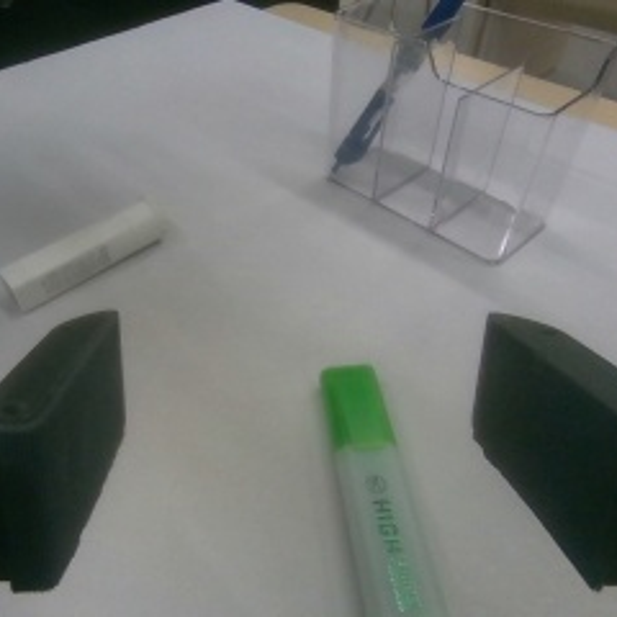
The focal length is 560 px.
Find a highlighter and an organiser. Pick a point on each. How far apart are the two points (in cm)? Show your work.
Highlighter: at (394, 569), depth: about 17.8 cm
Organiser: at (466, 96), depth: about 25.9 cm
Offset in the image plane: about 19.1 cm
Depth offset = 25.9 - 17.8 = 8.1 cm
Distance = sqrt(offset in the image plane^2 + depth offset^2) = sqrt(19.1^2 + 8.1^2) = 20.7 cm
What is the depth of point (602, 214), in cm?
33.0
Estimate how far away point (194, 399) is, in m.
0.245
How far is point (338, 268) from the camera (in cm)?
30.3
